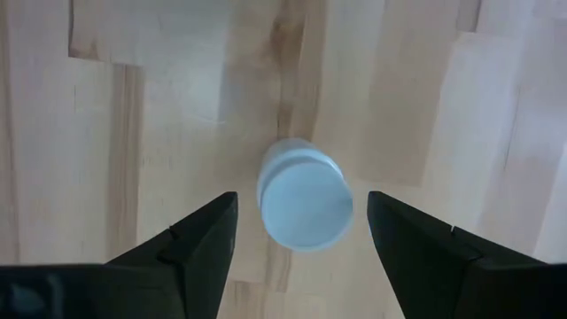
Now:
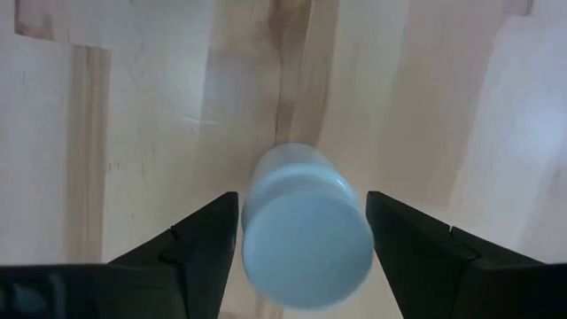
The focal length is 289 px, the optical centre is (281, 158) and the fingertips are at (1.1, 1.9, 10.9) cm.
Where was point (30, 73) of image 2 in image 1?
[79, 87]
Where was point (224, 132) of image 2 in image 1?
[235, 130]
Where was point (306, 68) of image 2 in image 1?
[301, 77]
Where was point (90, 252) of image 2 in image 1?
[127, 239]
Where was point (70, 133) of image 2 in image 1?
[111, 135]
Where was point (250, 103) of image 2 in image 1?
[256, 106]
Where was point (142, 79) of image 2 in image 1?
[169, 89]
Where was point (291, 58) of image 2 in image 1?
[289, 68]
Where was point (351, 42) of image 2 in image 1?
[336, 55]
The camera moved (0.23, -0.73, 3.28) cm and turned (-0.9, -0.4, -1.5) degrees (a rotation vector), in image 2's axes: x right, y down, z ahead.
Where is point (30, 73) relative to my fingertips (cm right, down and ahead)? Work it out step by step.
In image 1: (79, 87)
Lens distortion: small
Without the rotation = (79, 87) rotated by (0.9, 0.4, 1.5) degrees = (83, 77)
Parallax in x = 83 - 30 = 53 px
Pixels from centre = 83 - 281 = -198 px
Depth = (focal length * move right - pixels from centre * move ahead) / parallax = (289 * 0.23 - (-198) * 3.28) / 53 = (66.47 - (-649.44)) / 53 = 715.91 / 53 = 13.5 cm
Right of the camera ~ -11.9 cm
Down from the camera ~ -4.0 cm
Offset = (right, down, depth) - fingertips = (-11.9, -4.0, 13.5) - (1.1, 1.9, 10.9) = (-13.0, -5.9, 2.6) cm
If I closed now, would that point be between the fingertips? no
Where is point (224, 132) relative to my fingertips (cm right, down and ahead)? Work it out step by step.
In image 1: (235, 130)
Lens distortion: small
Without the rotation = (235, 130) rotated by (0.9, 0.4, 1.5) degrees = (238, 124)
Parallax in x = 238 - 224 = 14 px
Pixels from centre = 238 - 281 = -43 px
Depth = (focal length * move right - pixels from centre * move ahead) / parallax = (289 * 0.23 - (-43) * 3.28) / 14 = (66.47 - (-141.04)) / 14 = 207.51 / 14 = 14.8 cm
Right of the camera = (x - centre x) * depth / focal length = (224 - 281) * 14.8 / 289 = -2.9 cm
Down from the camera = (y - centre y) * depth / focal length = (132 - 158) * 14.8 / 289 = -1.3 cm
Offset = (right, down, depth) - fingertips = (-2.9, -1.3, 14.8) - (1.1, 1.9, 10.9) = (-4.0, -3.2, 3.9) cm
If I closed now, would that point be between the fingertips? no
